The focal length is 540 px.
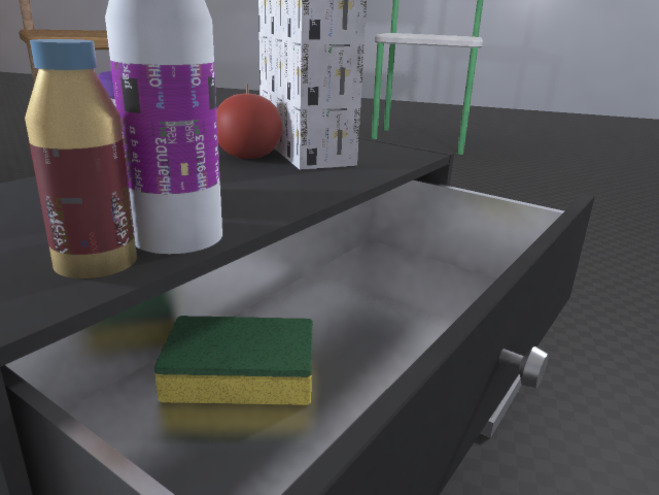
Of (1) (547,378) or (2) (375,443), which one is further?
(1) (547,378)

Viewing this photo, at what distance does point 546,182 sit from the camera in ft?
6.440

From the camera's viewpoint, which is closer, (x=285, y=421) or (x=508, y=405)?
(x=285, y=421)

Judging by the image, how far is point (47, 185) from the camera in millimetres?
288

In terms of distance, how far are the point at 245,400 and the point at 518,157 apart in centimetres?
215.2

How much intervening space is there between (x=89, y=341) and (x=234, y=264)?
0.148 m

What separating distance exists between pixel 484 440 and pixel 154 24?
67.9cm

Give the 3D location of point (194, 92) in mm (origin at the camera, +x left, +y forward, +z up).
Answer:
(79, 312, 90)

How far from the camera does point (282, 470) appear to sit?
1.131 ft

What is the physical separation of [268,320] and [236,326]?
0.090 ft

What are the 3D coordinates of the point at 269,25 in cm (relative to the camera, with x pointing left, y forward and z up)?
(6.5, 57.5, 23.8)

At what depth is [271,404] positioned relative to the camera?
1.318ft

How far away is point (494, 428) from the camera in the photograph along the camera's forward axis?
2.502ft

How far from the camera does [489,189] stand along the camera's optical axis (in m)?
1.855

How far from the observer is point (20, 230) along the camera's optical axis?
1.212ft

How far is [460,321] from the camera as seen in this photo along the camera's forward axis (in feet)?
0.994

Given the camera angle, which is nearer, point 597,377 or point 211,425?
point 211,425
